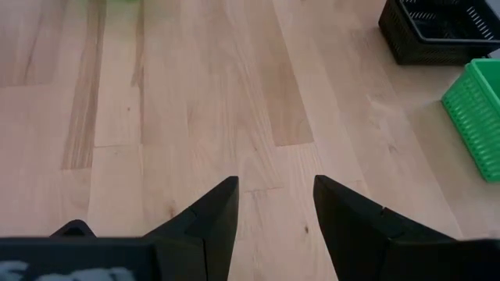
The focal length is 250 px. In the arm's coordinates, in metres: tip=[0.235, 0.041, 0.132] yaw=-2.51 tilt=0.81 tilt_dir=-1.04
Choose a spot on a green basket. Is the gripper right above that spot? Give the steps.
Green basket: at (471, 101)
Spot straight below the gripper: (246, 228)
Error right in the image: about 0.268 m
Error up in the image: about 0.147 m
Image right, in the arm's axes = (cos(yaw), sin(yaw)) = (cos(-2.51), sin(-2.51)) = (-0.807, -0.590)
Image up, in the arm's axes = (-sin(yaw), cos(yaw)) = (0.590, -0.807)
Move = error right * image right + error up * image up = 0.268 * (-0.807, -0.590) + 0.147 * (0.590, -0.807) = (-0.130, -0.277) m
Target = tip + move = (0.235, 0.041) + (-0.130, -0.277) = (0.105, -0.236) m
Length of the move = sqrt((-0.130)^2 + (-0.277)^2) = 0.306 m
Lined up (within 0.02 m)? 0.306 >= 0.02, so no
